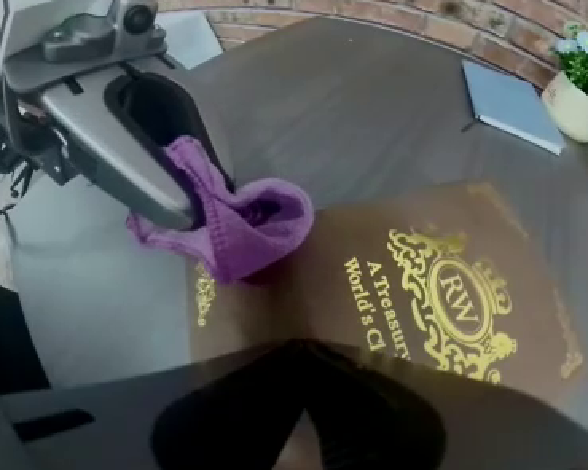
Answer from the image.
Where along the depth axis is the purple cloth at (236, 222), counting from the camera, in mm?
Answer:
97 mm.
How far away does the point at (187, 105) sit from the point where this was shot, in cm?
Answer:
13.1 cm.
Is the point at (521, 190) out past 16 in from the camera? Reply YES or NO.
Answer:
NO.
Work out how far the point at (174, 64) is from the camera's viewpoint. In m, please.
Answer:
0.134 m.
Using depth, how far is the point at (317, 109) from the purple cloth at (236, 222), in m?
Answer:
0.237 m.
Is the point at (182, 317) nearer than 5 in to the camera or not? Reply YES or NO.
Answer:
NO.
